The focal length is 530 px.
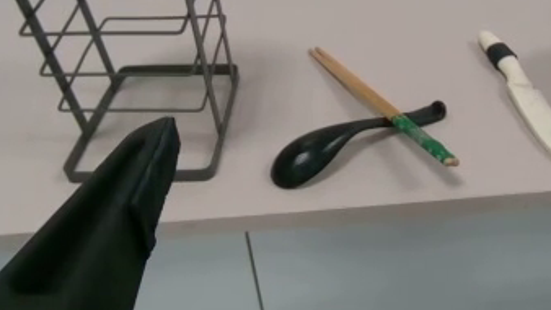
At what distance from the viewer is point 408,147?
0.43 m

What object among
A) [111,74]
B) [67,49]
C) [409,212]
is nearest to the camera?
[409,212]

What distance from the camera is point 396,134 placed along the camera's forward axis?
1.441ft

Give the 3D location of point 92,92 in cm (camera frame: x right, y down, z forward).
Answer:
(-16.9, -5.9, 53.0)

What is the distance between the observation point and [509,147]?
1.360 feet

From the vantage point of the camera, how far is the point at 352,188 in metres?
0.40

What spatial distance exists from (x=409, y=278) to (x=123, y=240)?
395mm

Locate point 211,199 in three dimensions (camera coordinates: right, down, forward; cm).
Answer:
(-4.6, 3.3, 40.5)

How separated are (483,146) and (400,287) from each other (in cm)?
14.7

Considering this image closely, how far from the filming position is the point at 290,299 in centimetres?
47.5

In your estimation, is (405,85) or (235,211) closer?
(235,211)

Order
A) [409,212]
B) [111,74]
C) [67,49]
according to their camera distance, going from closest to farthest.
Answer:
[409,212] → [111,74] → [67,49]

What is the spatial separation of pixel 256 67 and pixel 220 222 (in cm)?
20.3

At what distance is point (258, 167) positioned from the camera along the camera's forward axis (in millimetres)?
428

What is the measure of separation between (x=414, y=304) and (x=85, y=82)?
380 mm

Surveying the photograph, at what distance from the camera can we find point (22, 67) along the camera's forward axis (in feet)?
1.91

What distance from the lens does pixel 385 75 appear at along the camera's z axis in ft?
1.68

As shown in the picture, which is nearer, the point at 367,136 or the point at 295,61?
the point at 367,136

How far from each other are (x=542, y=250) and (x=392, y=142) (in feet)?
0.53

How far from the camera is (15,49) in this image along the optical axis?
0.61 meters

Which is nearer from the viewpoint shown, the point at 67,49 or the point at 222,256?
the point at 222,256

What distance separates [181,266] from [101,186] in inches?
13.78

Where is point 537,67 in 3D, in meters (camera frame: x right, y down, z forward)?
(0.257, -0.086, 0.499)
